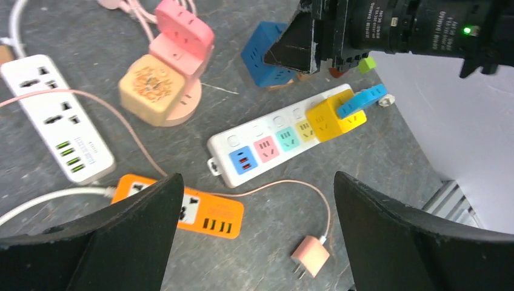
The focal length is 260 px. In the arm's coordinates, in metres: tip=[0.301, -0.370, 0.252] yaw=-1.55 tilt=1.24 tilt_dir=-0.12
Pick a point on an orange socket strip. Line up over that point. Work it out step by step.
Orange socket strip: at (211, 213)
Where the gripper would land: (195, 211)
Error right in the picture ≈ 0.020 m
Error up in the picture ≈ -0.002 m
Picture right, in the arm's axes = (cos(yaw), sin(yaw)) = (cos(-1.55), sin(-1.55)) = (0.021, -1.000)
Picture up, in the arm's axes = (-sin(yaw), cos(yaw)) = (1.000, 0.021)
Move = error right × picture right + error up × picture up = 0.020 × (0.021, -1.000) + (-0.002) × (1.000, 0.021) = (-0.002, -0.020) m
New position = tip + move = (0.301, -0.370) + (-0.002, -0.020) = (0.299, -0.390) m
Distance to move = √((-0.002)² + (-0.020)²) = 0.02010 m
Lined up to begin with (within 0.02 m)? 0.02010 ≥ 0.02, so no
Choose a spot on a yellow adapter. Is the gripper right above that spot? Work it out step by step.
Yellow adapter: at (150, 85)
Where the gripper would land: (195, 211)
Error right in the picture ≈ -0.070 m
Error up in the picture ≈ 0.130 m
Picture right, in the arm's axes = (cos(yaw), sin(yaw)) = (cos(-1.55), sin(-1.55)) = (0.021, -1.000)
Picture up, in the arm's axes = (-sin(yaw), cos(yaw)) = (1.000, 0.021)
Move = error right × picture right + error up × picture up = -0.070 × (0.021, -1.000) + 0.130 × (1.000, 0.021) = (0.129, 0.073) m
New position = tip + move = (0.301, -0.370) + (0.129, 0.073) = (0.430, -0.297) m
Distance to move = √(0.129² + 0.073²) = 0.148 m
Lined up (within 0.02 m)? 0.148 ≥ 0.02, so no
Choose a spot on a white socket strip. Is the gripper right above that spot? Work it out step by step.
White socket strip: at (257, 145)
Where the gripper would land: (195, 211)
Error right in the picture ≈ 0.084 m
Error up in the picture ≈ 0.098 m
Picture right, in the arm's axes = (cos(yaw), sin(yaw)) = (cos(-1.55), sin(-1.55)) = (0.021, -1.000)
Picture up, in the arm's axes = (-sin(yaw), cos(yaw)) = (1.000, 0.021)
Move = error right × picture right + error up × picture up = 0.084 × (0.021, -1.000) + 0.098 × (1.000, 0.021) = (0.100, -0.082) m
New position = tip + move = (0.301, -0.370) + (0.100, -0.082) = (0.401, -0.452) m
Distance to move = √(0.100² + (-0.082)²) = 0.129 m
Lined up (within 0.02 m)? 0.129 ≥ 0.02, so no
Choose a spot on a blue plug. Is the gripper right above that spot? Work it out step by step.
Blue plug: at (363, 100)
Where the gripper would land: (195, 211)
Error right in the picture ≈ 0.190 m
Error up in the picture ≈ 0.139 m
Picture right, in the arm's axes = (cos(yaw), sin(yaw)) = (cos(-1.55), sin(-1.55)) = (0.021, -1.000)
Picture up, in the arm's axes = (-sin(yaw), cos(yaw)) = (1.000, 0.021)
Move = error right × picture right + error up × picture up = 0.190 × (0.021, -1.000) + 0.139 × (1.000, 0.021) = (0.143, -0.187) m
New position = tip + move = (0.301, -0.370) + (0.143, -0.187) = (0.444, -0.557) m
Distance to move = √(0.143² + (-0.187)²) = 0.235 m
Lined up (within 0.02 m)? 0.235 ≥ 0.02, so no
